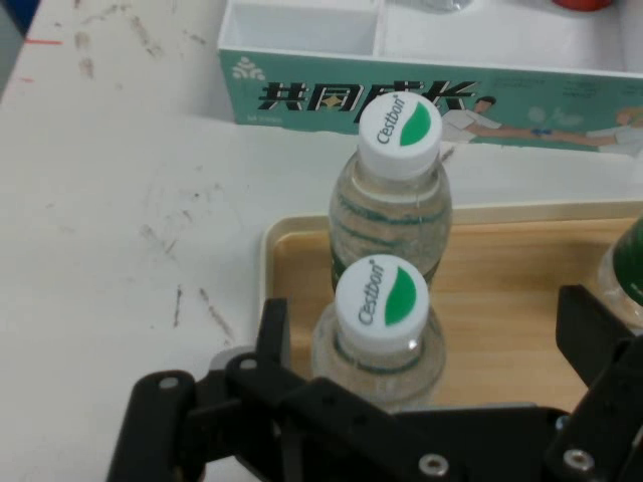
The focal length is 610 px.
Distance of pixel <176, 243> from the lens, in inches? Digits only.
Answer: 16.8
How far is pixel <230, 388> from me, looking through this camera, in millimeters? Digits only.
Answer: 134
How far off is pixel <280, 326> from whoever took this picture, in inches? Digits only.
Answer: 6.3
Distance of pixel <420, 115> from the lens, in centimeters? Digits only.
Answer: 23.1
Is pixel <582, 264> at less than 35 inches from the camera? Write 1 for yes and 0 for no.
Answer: 1
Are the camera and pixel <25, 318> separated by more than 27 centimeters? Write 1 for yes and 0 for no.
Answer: 1
